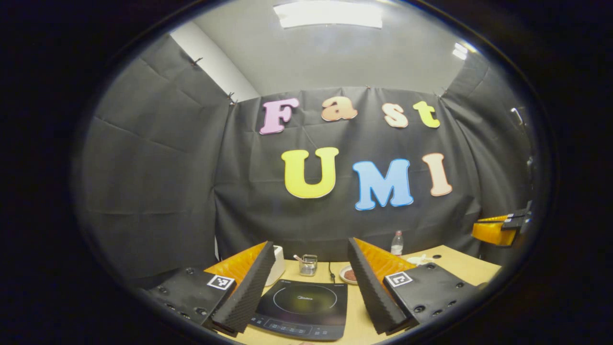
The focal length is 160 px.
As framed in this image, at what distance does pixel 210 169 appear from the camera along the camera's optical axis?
3.096 ft

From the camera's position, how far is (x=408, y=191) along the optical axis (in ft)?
2.56

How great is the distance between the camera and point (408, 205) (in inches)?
29.99

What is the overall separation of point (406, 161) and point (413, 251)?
654 millimetres

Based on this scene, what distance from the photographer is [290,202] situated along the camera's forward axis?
2.920ft

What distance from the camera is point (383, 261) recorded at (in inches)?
3.39

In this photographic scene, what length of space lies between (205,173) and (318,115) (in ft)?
3.07

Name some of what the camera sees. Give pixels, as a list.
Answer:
- cooktop (304, 308)

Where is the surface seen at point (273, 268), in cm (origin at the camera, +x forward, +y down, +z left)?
(55.9, 47.3, 14.8)

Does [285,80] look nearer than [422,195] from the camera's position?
No

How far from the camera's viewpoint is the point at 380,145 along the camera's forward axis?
88.8 centimetres

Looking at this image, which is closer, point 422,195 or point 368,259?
point 368,259

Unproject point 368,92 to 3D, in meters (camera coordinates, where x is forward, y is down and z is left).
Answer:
(1.057, -0.808, -0.534)

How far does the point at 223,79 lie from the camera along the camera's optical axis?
1663 mm

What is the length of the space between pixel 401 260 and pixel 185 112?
1266 millimetres

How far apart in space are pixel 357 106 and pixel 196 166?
126.0cm

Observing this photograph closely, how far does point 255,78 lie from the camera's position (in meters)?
2.36
